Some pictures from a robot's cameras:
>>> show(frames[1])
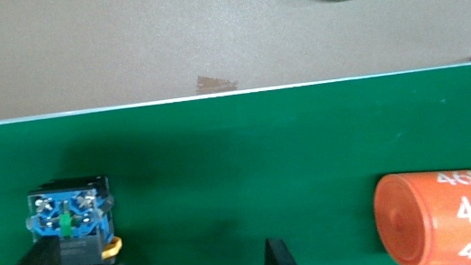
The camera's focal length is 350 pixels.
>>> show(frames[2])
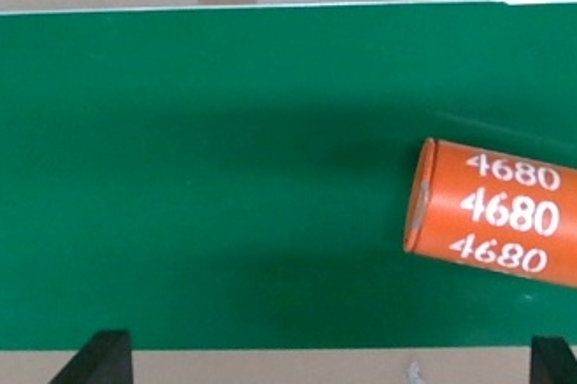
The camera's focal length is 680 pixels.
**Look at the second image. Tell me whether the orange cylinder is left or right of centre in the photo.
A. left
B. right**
B

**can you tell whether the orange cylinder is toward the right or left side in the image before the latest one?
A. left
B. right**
B

